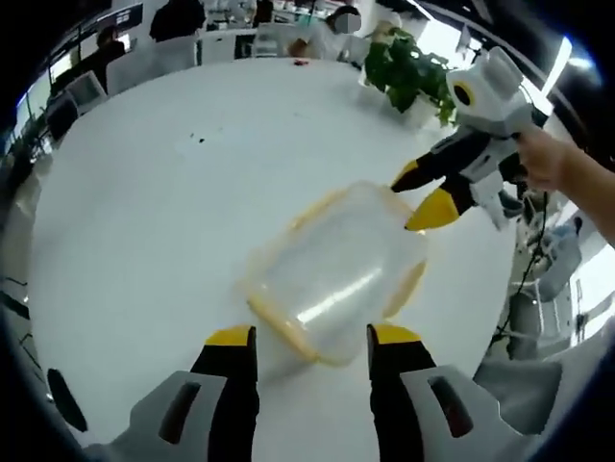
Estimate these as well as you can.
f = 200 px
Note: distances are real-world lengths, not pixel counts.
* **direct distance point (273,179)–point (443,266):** 29.4 cm
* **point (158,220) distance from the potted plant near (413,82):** 62.9 cm
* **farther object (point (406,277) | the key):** Not in this picture
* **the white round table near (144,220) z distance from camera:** 19.9 cm
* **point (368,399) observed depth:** 16.1 cm
